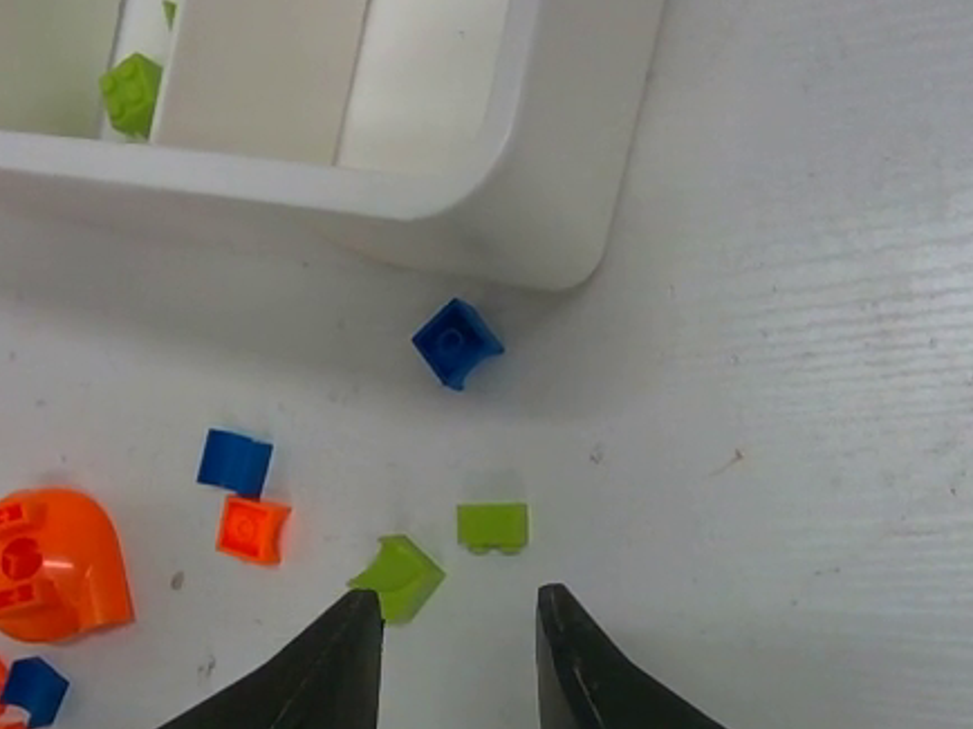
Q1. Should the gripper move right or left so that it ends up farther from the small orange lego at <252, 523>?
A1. right

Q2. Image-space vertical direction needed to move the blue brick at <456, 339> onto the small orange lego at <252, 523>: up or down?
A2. down

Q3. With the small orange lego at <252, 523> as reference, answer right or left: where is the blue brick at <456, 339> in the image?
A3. right

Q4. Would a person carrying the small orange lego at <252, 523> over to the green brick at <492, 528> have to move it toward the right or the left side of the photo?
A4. right

